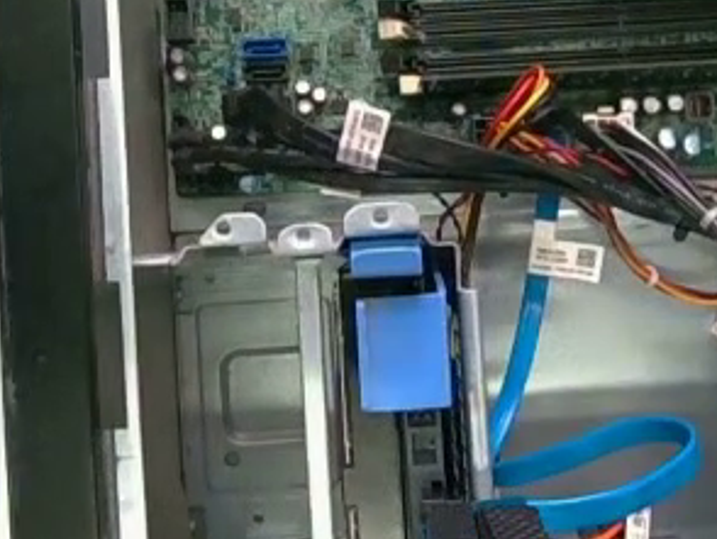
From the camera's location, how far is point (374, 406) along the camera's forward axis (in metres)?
0.226

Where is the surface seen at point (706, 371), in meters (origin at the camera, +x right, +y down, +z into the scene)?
(0.138, 0.040, 0.380)

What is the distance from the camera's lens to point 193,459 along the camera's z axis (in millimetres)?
383

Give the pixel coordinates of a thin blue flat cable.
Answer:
(593,457)

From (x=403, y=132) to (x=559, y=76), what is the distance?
81 millimetres

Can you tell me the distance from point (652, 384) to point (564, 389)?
0.115 ft

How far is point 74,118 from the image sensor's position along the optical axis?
0.682ft

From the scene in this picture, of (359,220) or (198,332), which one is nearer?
(359,220)

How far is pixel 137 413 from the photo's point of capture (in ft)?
0.715

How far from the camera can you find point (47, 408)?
21.0 centimetres

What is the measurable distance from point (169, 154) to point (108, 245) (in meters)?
0.147

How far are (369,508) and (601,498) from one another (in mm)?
55

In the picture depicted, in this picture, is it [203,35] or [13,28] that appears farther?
[203,35]

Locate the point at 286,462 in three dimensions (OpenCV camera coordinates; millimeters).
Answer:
(-27, 73, 383)

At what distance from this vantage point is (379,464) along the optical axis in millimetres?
231

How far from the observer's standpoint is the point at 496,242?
1.238ft

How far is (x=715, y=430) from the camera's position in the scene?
38.2cm

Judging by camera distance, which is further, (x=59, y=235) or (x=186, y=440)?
(x=186, y=440)
